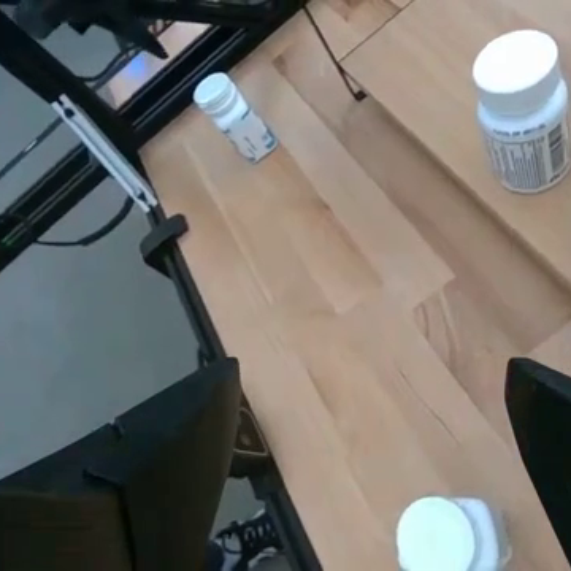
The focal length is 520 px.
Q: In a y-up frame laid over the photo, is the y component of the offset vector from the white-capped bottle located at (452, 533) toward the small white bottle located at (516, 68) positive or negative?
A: positive
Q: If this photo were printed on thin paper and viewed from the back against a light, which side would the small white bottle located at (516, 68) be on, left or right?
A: left
